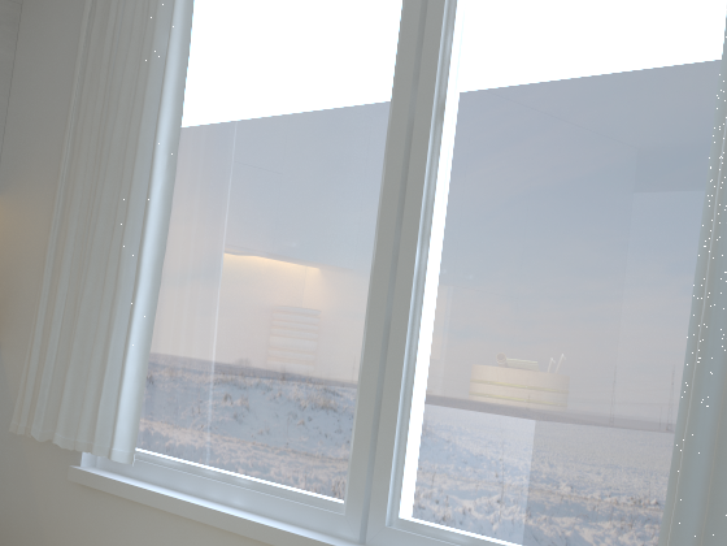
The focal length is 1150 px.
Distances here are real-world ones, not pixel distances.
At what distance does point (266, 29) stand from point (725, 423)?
2.12 meters

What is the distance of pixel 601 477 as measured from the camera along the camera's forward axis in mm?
2688

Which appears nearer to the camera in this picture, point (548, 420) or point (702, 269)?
point (702, 269)

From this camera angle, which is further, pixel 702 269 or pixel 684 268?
pixel 684 268

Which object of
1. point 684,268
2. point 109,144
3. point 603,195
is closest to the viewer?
point 684,268

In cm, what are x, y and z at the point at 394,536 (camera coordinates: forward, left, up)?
(305, -8, -69)

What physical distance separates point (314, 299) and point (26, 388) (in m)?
1.40

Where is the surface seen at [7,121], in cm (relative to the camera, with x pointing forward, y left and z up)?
(482, 153, 65)

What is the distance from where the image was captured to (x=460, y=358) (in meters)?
3.02

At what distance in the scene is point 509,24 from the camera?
307 centimetres

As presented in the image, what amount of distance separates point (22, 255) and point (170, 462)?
1.27 meters

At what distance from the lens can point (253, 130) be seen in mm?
3763

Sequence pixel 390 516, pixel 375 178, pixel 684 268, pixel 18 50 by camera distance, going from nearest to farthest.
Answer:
pixel 684 268, pixel 390 516, pixel 375 178, pixel 18 50

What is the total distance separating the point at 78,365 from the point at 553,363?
182cm

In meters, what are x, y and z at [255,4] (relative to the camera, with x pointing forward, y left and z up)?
(3.85, 0.37, 0.90)

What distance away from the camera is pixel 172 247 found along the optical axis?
13.1ft

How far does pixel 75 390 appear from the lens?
391 centimetres

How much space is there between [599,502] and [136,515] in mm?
1702

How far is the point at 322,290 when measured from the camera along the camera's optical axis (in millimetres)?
3425

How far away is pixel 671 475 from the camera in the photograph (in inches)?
95.3

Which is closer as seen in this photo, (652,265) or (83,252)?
(652,265)

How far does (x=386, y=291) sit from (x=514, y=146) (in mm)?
534

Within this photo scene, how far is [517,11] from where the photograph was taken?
306 centimetres
